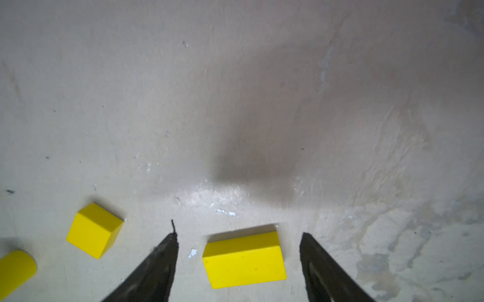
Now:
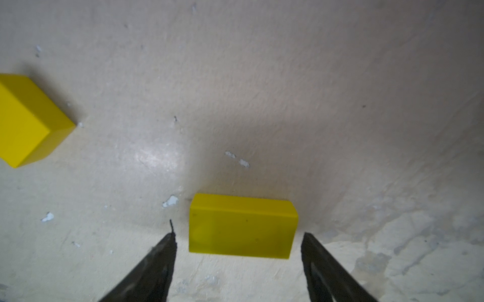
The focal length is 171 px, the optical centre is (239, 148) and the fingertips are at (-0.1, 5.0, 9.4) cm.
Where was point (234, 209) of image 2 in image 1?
[232, 251]
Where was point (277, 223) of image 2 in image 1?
[266, 254]
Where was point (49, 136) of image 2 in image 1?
[111, 235]
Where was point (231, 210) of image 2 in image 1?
[230, 253]
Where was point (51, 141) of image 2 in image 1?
[112, 236]
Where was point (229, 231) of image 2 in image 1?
[234, 267]
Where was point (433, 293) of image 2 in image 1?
[454, 279]
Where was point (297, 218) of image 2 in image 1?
[281, 246]
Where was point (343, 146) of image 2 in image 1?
[300, 180]
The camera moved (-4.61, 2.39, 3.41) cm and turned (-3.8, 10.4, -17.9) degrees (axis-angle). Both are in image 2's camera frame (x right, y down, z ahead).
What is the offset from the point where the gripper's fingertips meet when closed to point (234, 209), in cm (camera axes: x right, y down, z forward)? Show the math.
Match in image 1: (232, 251)
Lens distortion: small
With the camera's turn undone = (232, 251) rotated by (3.8, -10.4, 17.9) degrees = (172, 228)
Shift in x = 172 − 234 = -62 px
Pixels from centre = 172 − 239 = -67 px
Depth = (focal length × move right − pixels from centre × move ahead) / shift = (171 × (-4.61) − (-67) × 3.41) / (-62) = (-788.31 − (-228.47)) / (-62) = -559.84 / (-62) = 9.0 cm
Right of the camera ≈ -0.2 cm
Down from the camera ≈ 3.0 cm
From the fingertips = (right, down, depth) − fingertips = (-0.2, 3.0, 9.0) − (-0.1, 5.0, 9.4) = (-0.1, -2.0, -0.4) cm
Between the fingers? no
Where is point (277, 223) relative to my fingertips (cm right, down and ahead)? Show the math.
Match in image 1: (266, 254)
Lens distortion: small
With the camera's turn undone = (266, 254) rotated by (3.8, -10.4, 17.9) degrees = (204, 238)
Shift in x = 204 − 277 = -73 px
Pixels from centre = 204 − 239 = -35 px
Depth = (focal length × move right − pixels from centre × move ahead) / shift = (171 × (-4.61) − (-35) × 3.41) / (-73) = (-788.31 − (-119.35)) / (-73) = -668.96 / (-73) = 9.2 cm
Right of the camera ≈ 2.1 cm
Down from the camera ≈ 3.8 cm
From the fingertips = (right, down, depth) − fingertips = (2.1, 3.8, 9.2) − (-0.1, 5.0, 9.4) = (2.2, -1.2, -0.2) cm
Between the fingers? maybe
